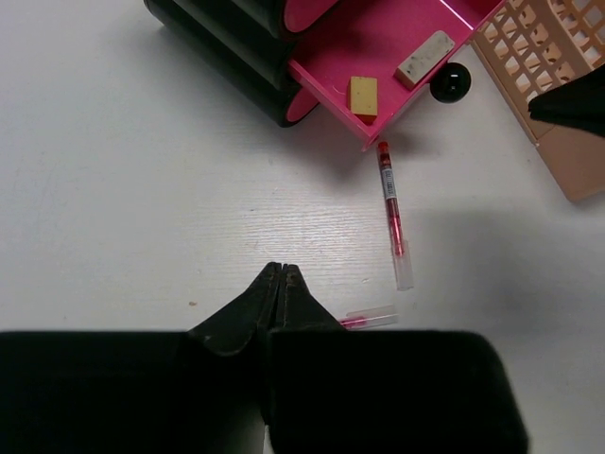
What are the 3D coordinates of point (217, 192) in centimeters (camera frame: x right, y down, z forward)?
(-7.5, -3.7, 35.8)

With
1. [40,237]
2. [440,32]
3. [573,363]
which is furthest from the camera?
[40,237]

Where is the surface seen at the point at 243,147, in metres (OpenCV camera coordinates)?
(-0.051, -0.083, 0.368)

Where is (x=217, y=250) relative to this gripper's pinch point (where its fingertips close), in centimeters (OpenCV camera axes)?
(-6.7, 0.1, 19.6)

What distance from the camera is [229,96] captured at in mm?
381

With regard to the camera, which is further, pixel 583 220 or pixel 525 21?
pixel 583 220

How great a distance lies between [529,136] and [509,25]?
0.107m

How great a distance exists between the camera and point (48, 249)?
345mm

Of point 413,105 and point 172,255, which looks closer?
point 172,255

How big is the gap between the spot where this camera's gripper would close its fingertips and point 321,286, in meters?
0.194

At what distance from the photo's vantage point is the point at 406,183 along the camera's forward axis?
1.182 feet

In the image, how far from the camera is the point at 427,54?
288 mm

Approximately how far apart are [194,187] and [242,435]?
313 millimetres

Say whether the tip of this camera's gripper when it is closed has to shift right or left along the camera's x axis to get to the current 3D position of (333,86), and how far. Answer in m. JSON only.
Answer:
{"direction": "right", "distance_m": 0.036}

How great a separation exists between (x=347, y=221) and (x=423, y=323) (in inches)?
4.52

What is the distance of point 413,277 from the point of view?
0.340m

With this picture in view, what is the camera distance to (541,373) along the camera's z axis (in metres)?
0.321

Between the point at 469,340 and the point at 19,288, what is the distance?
0.407 m

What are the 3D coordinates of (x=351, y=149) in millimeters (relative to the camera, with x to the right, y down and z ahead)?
(55, -80, 368)

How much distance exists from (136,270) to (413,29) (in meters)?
0.325

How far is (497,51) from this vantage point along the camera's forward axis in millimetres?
369

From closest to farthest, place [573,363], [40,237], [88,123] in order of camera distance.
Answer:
[573,363] → [40,237] → [88,123]

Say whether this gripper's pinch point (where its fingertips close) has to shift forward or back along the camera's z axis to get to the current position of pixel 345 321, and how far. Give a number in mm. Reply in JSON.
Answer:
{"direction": "forward", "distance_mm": 181}

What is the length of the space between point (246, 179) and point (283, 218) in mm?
54

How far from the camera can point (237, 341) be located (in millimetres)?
73

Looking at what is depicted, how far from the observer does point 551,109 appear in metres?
0.206

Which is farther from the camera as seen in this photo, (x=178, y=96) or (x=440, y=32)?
(x=178, y=96)
